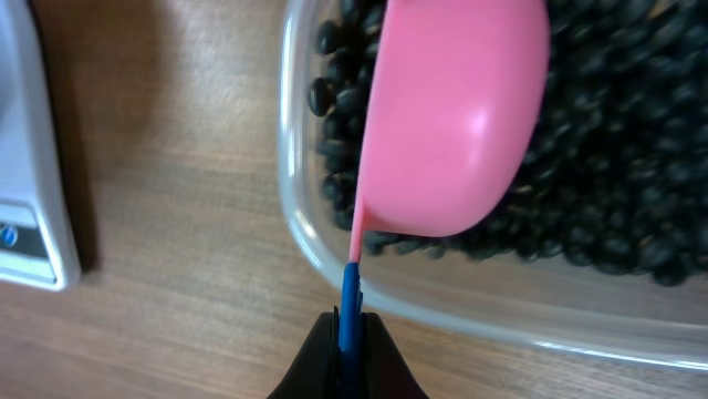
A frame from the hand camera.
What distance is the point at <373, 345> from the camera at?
I'd estimate 7.3 cm.
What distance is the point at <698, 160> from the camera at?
I'd estimate 11.3 cm.
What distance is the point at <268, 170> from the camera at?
I'd estimate 19.0 cm.
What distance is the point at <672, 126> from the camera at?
I'd estimate 11.5 cm.
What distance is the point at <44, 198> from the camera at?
I'd estimate 20.7 cm.
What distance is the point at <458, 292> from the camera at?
I'd estimate 18.1 cm.
